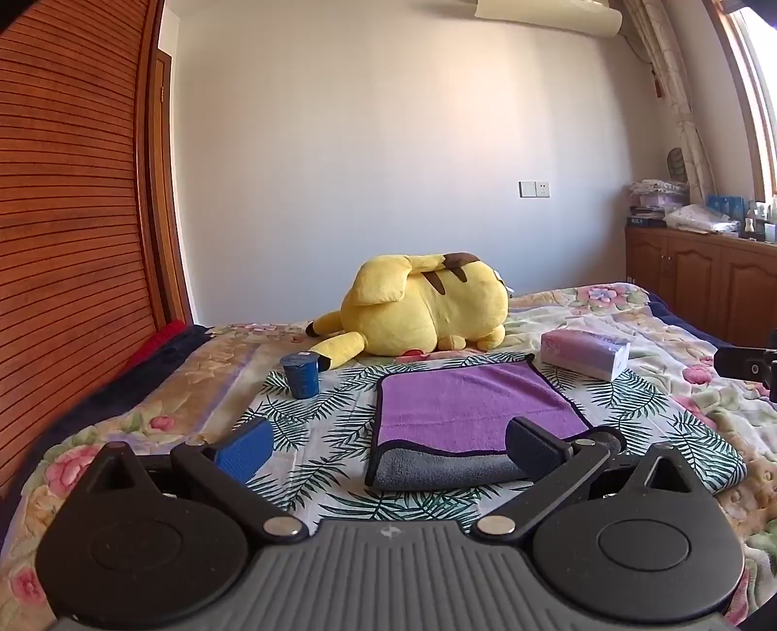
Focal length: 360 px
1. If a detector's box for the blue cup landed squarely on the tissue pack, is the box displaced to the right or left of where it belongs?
right
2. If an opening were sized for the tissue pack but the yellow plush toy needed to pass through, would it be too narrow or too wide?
too narrow
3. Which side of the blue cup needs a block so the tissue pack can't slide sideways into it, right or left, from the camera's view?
right
